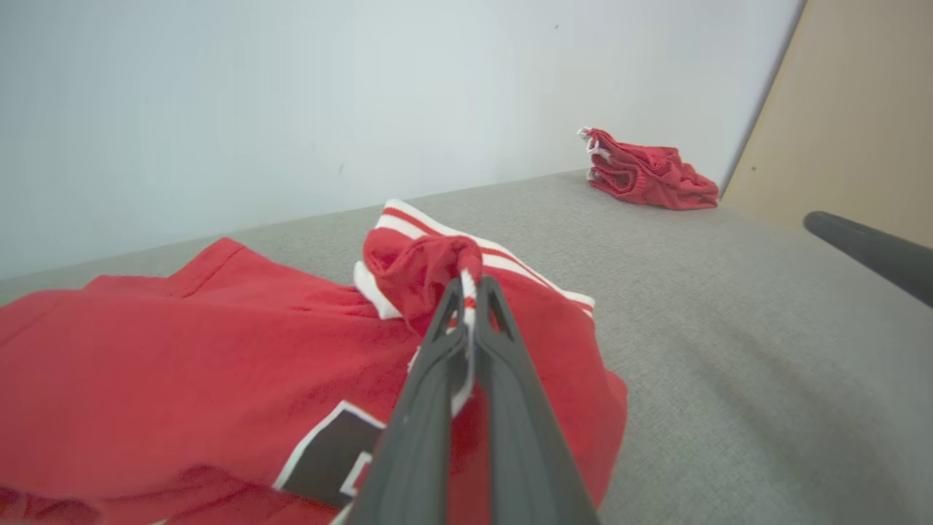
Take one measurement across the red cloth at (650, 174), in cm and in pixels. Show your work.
Real size ≈ 16.9 cm
Opposite edges: (592, 160), (718, 191)
Size in pixels = √((718 − 592)² + (191 − 160)²) = 130 px
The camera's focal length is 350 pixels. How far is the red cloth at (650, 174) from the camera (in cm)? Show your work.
Depth = focal length × real size ÷ size in pixels = 350 × 16.9 ÷ 130 = 45.5 cm
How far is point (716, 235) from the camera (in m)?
0.41
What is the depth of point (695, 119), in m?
0.93
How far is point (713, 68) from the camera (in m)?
0.86
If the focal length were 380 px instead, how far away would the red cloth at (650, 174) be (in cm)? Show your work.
Depth = focal length × real size ÷ size in pixels = 380 × 16.9 ÷ 130 = 49.4 cm
